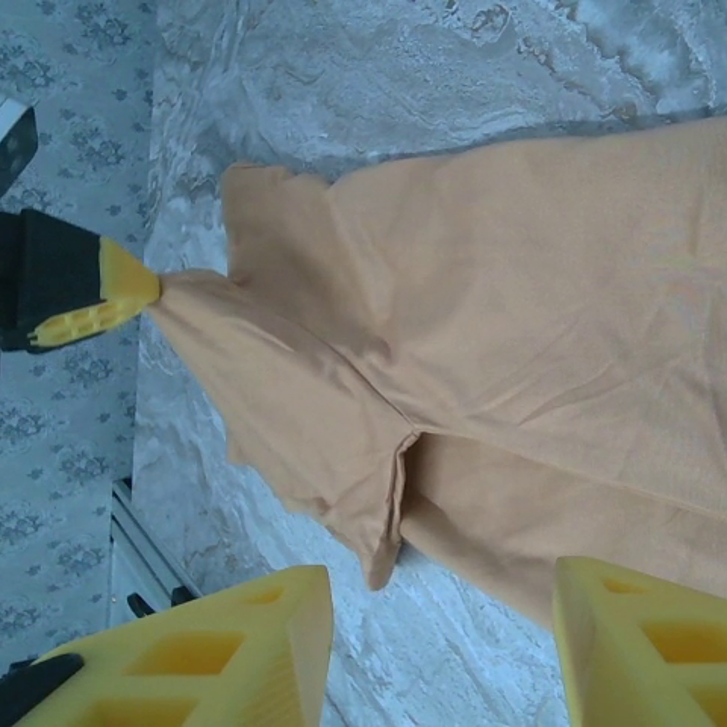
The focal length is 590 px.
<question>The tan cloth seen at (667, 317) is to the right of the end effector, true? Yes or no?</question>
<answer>yes</answer>
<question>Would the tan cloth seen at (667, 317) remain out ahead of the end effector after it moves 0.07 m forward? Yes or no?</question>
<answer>yes</answer>
